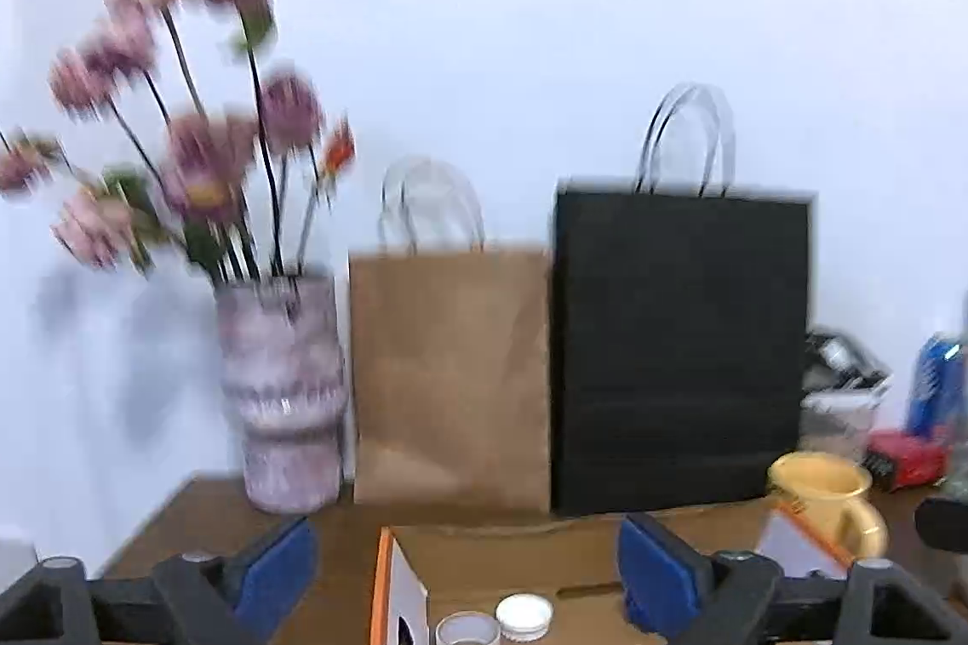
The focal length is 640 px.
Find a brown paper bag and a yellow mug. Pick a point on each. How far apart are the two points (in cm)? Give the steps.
Brown paper bag: pixel (451, 380), depth ≈ 63.7 cm
Yellow mug: pixel (827, 493), depth ≈ 47.6 cm
Offset across the image ≈ 33.7 cm
Depth offset = 63.7 − 47.6 = 16.1 cm
Straight-line distance = √(offset across the image² + depth offset²) = √(33.7² + 16.1²) = 37.3 cm
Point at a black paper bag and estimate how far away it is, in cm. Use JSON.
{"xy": [677, 355], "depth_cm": 58.0}
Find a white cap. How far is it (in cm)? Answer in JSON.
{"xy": [524, 617], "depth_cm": 43.3}
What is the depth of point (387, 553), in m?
0.428
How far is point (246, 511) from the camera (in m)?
0.635
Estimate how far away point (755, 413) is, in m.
0.586
